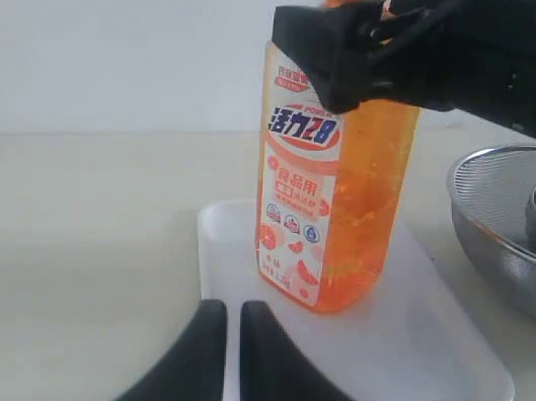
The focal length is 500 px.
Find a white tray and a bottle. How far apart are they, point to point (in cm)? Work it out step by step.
White tray: at (406, 353), depth ~ 35.2 cm
Bottle: at (331, 169), depth ~ 31.0 cm
Gap in the image plane ~ 13.9 cm
Depth gap = 35.2 - 31.0 = 4.2 cm
Straight-line distance = sqrt(gap in the image plane**2 + depth gap**2) = sqrt(13.9**2 + 4.2**2) = 14.5 cm
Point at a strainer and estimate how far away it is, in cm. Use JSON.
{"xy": [491, 182], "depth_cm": 45.2}
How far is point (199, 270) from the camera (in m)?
0.425
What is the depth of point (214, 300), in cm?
38.7
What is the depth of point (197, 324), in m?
0.101
